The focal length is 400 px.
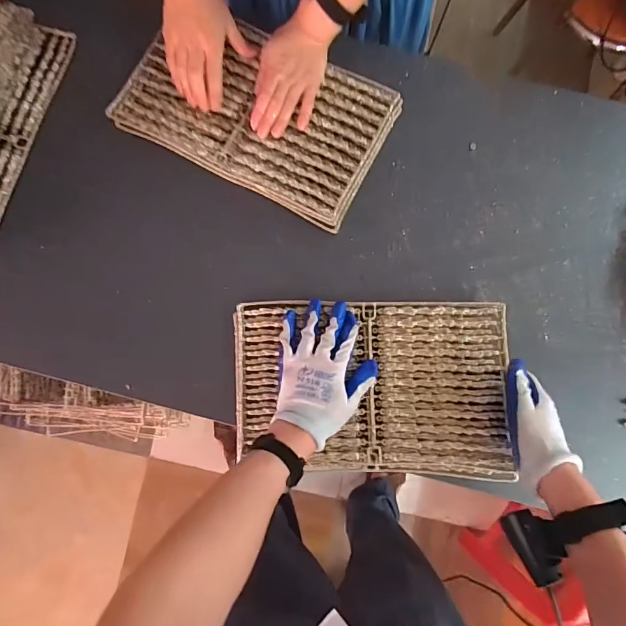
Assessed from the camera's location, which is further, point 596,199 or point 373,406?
point 596,199

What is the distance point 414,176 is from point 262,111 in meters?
0.23

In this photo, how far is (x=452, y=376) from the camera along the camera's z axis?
536mm

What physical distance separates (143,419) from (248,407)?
53.7 centimetres

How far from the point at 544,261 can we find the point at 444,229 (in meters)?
0.15

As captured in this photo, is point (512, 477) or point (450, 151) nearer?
point (512, 477)

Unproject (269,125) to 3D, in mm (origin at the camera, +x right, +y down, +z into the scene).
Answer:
(-59, -257, 554)

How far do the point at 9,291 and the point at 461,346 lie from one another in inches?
24.31

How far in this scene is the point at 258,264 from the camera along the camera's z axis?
57.6cm

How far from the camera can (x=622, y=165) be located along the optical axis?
1.968 ft

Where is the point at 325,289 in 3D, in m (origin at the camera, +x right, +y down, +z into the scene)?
(0.018, -0.034, 0.580)

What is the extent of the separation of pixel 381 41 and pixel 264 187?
40.4 cm

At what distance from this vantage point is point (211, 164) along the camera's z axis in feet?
1.84

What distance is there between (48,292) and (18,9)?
0.38 meters

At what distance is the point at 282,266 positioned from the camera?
1.895 feet

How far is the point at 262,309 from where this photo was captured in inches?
21.87

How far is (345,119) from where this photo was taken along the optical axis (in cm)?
58.0

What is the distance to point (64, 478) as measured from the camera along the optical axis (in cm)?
122.8

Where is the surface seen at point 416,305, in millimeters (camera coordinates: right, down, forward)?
(141, -11, 552)

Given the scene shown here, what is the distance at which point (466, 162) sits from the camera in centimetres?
59.1

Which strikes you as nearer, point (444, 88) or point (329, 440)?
point (329, 440)
